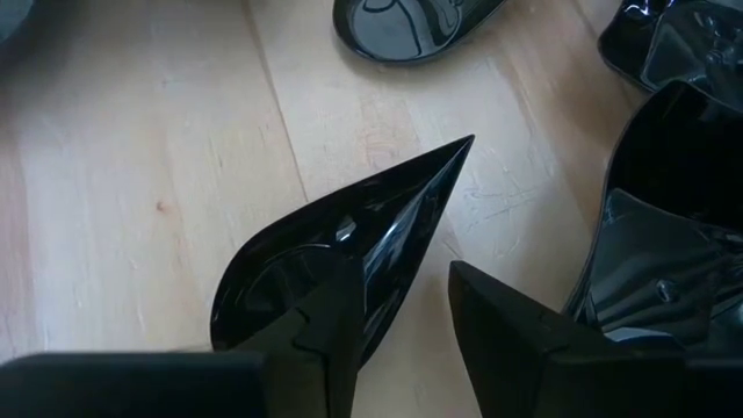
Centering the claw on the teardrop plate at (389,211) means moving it 0.6 centimetres left and 1.7 centimetres up.
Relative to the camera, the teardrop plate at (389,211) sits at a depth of 11.0 centimetres.
